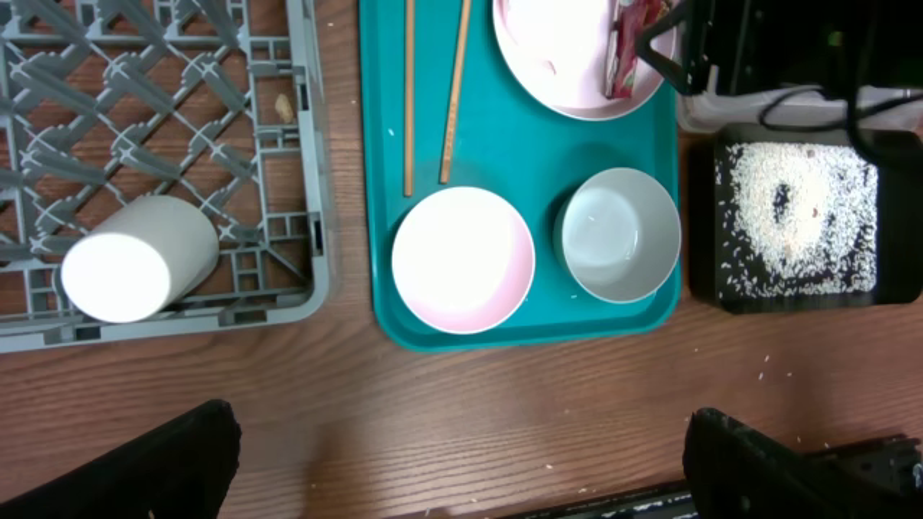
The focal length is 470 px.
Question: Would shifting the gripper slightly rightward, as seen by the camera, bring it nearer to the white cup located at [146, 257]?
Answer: no

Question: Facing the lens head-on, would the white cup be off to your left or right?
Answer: right

